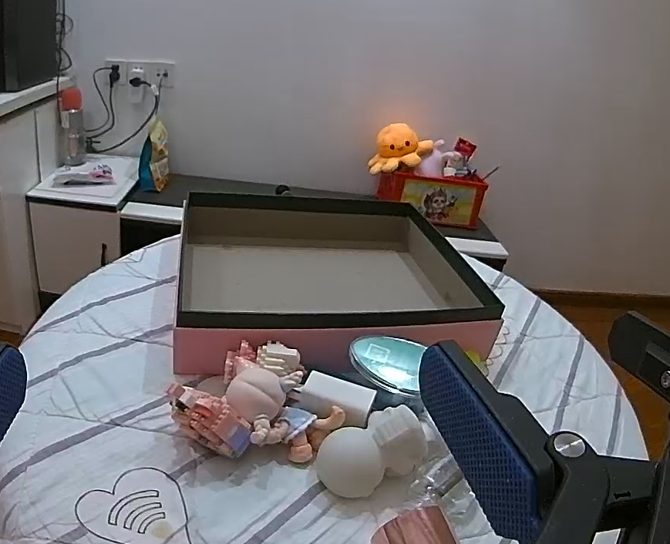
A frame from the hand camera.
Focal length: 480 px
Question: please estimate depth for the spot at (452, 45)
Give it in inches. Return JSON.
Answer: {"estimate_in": 56.6}

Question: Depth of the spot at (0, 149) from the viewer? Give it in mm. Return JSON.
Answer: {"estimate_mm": 961}

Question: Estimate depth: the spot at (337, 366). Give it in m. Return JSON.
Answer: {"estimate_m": 0.379}

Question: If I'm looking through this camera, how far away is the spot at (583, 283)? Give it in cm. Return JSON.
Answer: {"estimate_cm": 197.5}

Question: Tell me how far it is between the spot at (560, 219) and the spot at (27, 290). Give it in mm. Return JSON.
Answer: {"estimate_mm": 1966}

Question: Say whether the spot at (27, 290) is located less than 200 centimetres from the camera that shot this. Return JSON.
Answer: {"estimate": true}

